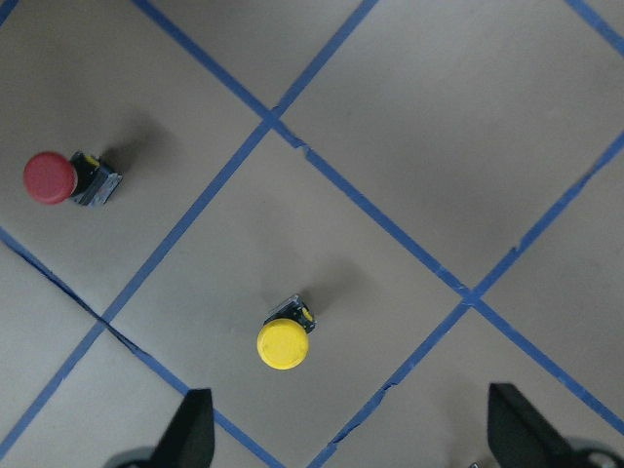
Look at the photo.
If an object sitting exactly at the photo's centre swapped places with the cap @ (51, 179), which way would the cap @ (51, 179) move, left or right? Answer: right
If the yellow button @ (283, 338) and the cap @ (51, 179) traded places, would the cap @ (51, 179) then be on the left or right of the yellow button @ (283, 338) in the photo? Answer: right
